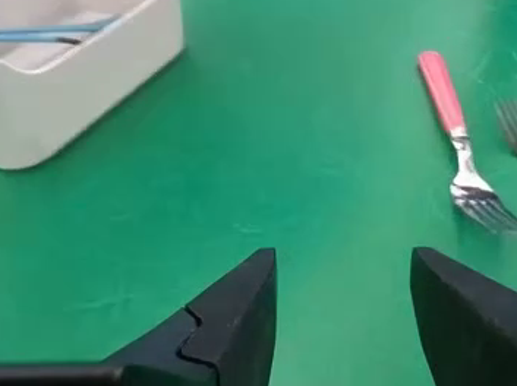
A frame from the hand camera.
Does the white bin at [2, 100] lie to the right of the claw here? Return a boolean. Answer: False
Against the white bin at [2, 100], is the red handle at [432, 65] positioned right or left in this shot? Answer: Right
In the photo, which way is away from the red handle at [432, 65] for the gripper, vertically speaking? Answer: Down
